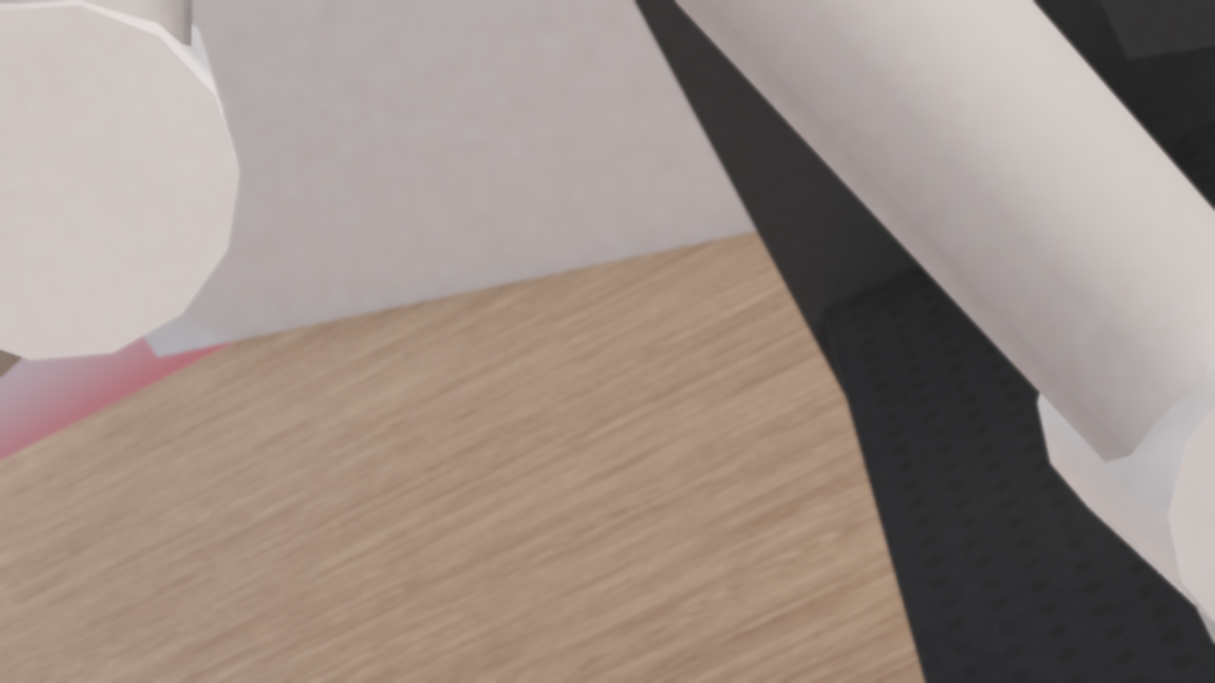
As the crow flies, the surface at (x=1137, y=51) to the surface at (x=1152, y=60) is 0.30 m.
From the lens, the surface at (x=1050, y=64) is about 0.57 m away.
Seen from the camera, the surface at (x=241, y=196) lies at a depth of 4.92 m.
Comparing the surface at (x=1137, y=51) with the surface at (x=1183, y=55), the object at greater depth is the surface at (x=1183, y=55).
In the comparison between the surface at (x=513, y=504) and the surface at (x=37, y=53), the closer to the camera is the surface at (x=37, y=53).
